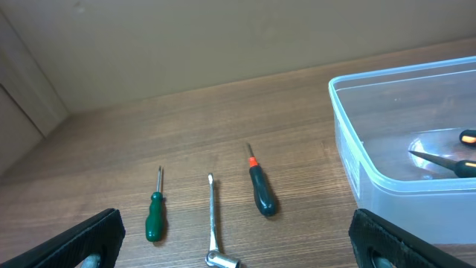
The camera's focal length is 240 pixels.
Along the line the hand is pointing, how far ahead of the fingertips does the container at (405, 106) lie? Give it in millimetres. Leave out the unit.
227
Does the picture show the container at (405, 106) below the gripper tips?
no
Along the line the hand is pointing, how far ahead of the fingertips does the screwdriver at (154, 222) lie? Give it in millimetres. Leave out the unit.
142
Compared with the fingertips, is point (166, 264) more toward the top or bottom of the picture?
bottom
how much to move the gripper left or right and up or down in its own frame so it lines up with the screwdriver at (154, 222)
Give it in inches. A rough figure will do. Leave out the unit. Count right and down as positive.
(-4, 6)
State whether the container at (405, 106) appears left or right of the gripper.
right
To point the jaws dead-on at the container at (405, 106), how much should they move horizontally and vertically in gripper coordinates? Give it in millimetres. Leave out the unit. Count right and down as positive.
(219, 33)
